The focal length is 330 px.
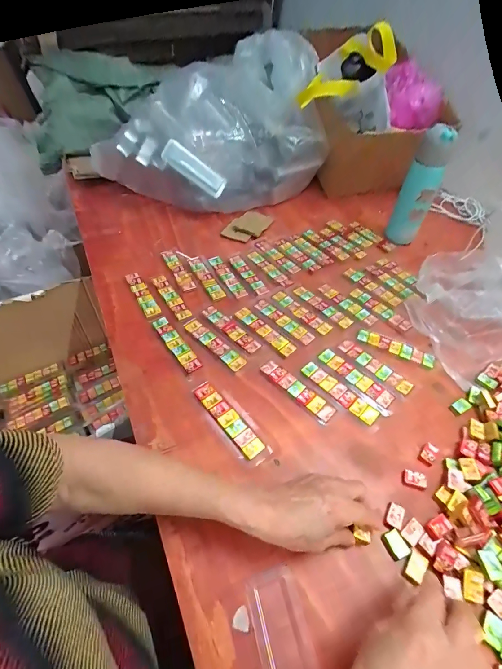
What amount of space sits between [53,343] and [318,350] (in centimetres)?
63.0

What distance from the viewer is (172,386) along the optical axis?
463mm

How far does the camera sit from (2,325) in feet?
2.35

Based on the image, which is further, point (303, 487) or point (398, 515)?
point (398, 515)

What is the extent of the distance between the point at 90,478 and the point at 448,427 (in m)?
0.44

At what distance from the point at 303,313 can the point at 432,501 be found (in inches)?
12.42

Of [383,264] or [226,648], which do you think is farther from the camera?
[383,264]

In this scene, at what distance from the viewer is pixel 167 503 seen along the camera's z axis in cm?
30.9

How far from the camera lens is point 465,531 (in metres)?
0.34

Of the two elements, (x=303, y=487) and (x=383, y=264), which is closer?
(x=303, y=487)

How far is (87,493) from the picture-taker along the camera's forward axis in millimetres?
302

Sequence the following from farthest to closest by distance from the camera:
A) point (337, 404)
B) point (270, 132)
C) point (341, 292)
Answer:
1. point (270, 132)
2. point (341, 292)
3. point (337, 404)

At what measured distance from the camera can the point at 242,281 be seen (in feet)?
2.00

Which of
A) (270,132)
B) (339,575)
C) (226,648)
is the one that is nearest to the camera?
(226,648)

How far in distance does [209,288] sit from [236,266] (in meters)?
0.08

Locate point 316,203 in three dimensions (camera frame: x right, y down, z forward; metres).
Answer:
(0.163, -0.328, 0.818)

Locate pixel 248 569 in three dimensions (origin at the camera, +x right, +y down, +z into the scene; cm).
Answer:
(-0.2, 23.5, 32.7)

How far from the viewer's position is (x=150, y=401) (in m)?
0.45

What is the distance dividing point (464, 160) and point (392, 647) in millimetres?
980

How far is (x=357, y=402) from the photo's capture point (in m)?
0.45

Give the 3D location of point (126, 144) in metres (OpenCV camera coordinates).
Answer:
(-0.262, -0.401, 0.690)

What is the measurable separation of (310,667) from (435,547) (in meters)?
0.17

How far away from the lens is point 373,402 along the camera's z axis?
1.485ft
